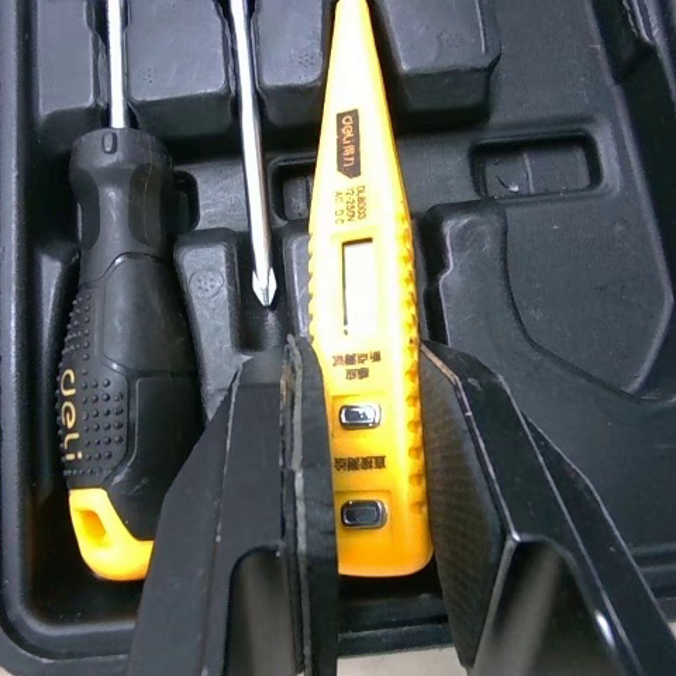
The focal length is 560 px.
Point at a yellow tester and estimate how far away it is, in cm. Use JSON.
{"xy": [348, 268], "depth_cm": 9.5}
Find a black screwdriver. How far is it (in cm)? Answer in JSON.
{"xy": [120, 409], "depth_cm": 9.5}
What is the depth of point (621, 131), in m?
0.119
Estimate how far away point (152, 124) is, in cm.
11.3
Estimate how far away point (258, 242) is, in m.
0.110
